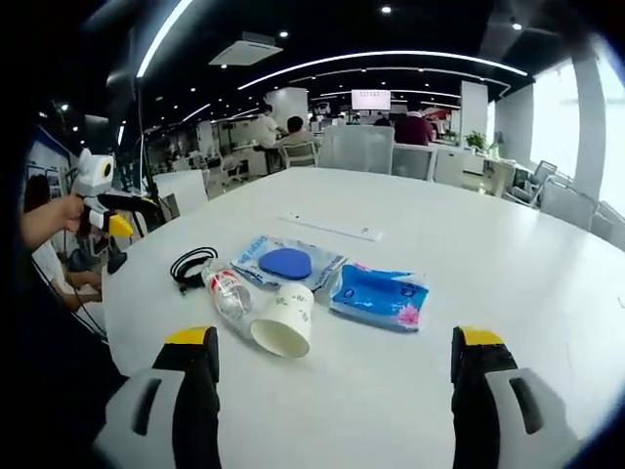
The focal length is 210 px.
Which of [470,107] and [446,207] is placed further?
[470,107]

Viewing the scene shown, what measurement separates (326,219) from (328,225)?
0.118 feet

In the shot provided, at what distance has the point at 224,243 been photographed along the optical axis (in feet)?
1.620

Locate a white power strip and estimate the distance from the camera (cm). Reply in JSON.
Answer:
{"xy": [329, 226], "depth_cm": 54.0}

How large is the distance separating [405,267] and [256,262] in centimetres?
30.4

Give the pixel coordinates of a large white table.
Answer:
(547, 293)

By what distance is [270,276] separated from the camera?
377 millimetres

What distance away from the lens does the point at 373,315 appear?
0.276 m

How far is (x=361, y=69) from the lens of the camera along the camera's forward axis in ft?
12.161

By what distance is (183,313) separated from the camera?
0.968 ft

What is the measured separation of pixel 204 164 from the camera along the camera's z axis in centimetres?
465.5

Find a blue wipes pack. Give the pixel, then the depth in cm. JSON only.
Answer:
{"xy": [379, 294], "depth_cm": 29.7}

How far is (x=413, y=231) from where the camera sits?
51.0 centimetres

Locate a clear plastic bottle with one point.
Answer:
[227,291]

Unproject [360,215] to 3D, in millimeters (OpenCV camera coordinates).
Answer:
(89, -67, 588)

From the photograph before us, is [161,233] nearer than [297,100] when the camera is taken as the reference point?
Yes

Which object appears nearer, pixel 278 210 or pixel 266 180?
pixel 278 210

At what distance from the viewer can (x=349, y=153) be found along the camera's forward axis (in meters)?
1.170

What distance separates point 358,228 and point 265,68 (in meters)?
4.974

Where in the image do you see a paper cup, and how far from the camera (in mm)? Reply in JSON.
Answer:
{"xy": [283, 320], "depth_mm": 211}

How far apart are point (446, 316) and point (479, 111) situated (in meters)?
5.337

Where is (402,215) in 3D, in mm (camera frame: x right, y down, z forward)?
(217, -69, 587)
